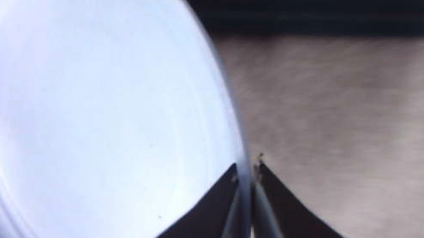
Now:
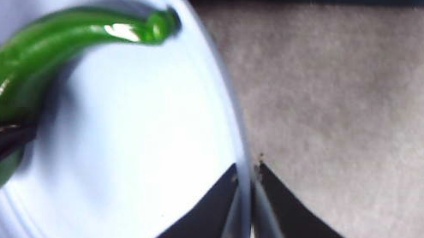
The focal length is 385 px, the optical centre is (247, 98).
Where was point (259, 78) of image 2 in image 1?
hidden
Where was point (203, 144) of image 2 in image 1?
[147, 159]
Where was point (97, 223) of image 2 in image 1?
[55, 236]
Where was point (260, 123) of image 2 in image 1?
hidden
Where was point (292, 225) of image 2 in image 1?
on the gripper
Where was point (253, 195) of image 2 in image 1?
on the gripper
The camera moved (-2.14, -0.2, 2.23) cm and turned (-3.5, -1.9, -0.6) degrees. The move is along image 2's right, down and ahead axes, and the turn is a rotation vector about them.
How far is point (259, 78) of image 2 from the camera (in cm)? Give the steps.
Same point in image 1: hidden, so can't triangulate
Depth ≈ 24.0 cm
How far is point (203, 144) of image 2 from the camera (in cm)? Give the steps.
Same point in image 1: (147, 159)
Lens distortion: small
With the camera's turn undone = (147, 159) rotated by (3.5, 1.9, 0.6) degrees = (161, 134)
Shift in x = 161 - 203 = -42 px
Pixels from centre = 161 - 247 = -86 px
Depth = (focal length * move right - pixels from centre * move ahead) / shift = (385 * (-2.14) - (-86) * 2.23) / (-42) = (-823.9 - (-191.78)) / (-42) = -632.12 / (-42) = 15.1 cm
